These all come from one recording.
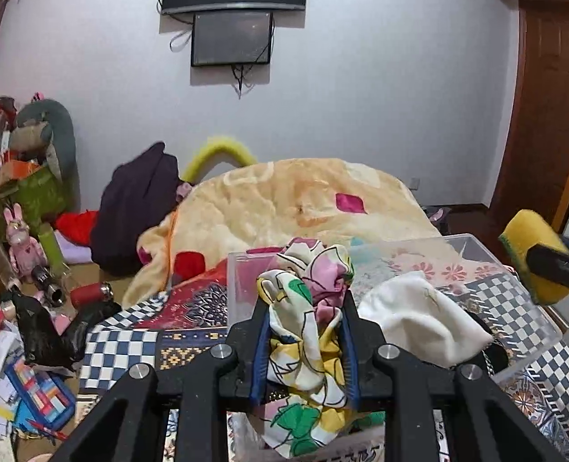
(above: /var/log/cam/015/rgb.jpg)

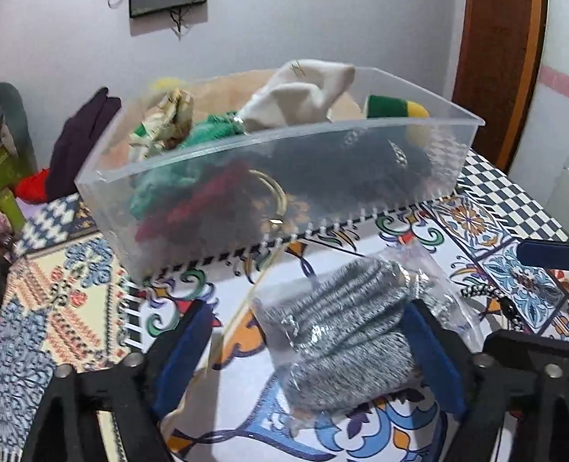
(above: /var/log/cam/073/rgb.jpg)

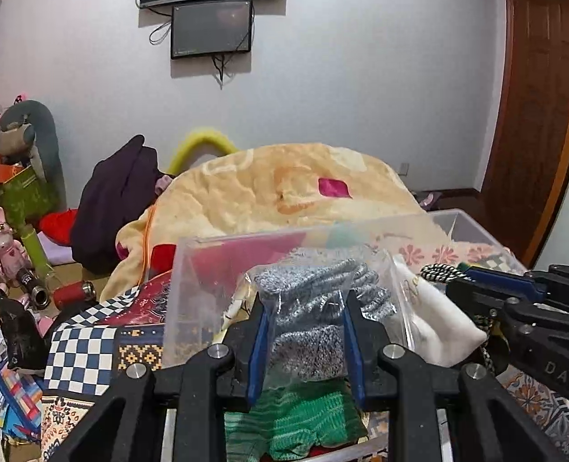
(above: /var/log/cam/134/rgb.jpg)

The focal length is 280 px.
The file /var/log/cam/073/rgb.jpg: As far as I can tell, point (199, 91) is 227 mm from the camera.
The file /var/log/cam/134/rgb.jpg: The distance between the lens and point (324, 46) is 1222 mm.
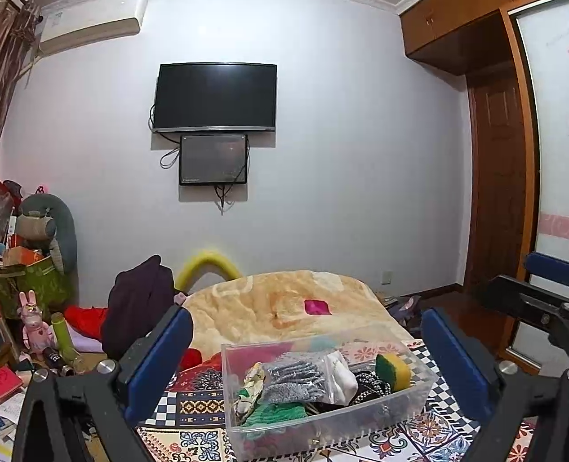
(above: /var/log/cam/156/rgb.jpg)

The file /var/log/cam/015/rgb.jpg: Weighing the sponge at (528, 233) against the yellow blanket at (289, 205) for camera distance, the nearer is the sponge.
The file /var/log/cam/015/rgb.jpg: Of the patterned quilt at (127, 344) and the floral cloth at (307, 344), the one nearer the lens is the floral cloth.
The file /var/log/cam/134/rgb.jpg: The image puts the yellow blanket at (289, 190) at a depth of 678 mm.
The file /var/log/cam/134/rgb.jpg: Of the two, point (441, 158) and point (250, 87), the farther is point (441, 158).
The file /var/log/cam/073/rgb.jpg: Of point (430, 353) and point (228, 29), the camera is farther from point (228, 29).
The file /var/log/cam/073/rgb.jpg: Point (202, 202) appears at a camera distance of 133 mm.
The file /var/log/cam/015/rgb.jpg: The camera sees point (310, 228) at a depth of 642 mm.
